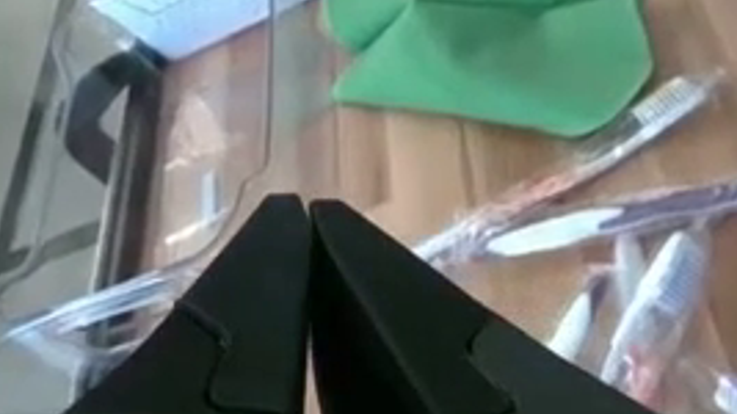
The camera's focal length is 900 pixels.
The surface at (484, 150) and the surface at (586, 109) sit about 60 millimeters from each other.
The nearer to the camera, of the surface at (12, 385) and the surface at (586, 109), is the surface at (586, 109).
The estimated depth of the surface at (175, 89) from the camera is 687 millimeters.
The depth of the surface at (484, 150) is 501 millimeters.
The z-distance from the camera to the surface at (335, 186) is 545 millimeters.
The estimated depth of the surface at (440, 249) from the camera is 475 millimeters.
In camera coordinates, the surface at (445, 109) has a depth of 516 millimeters.
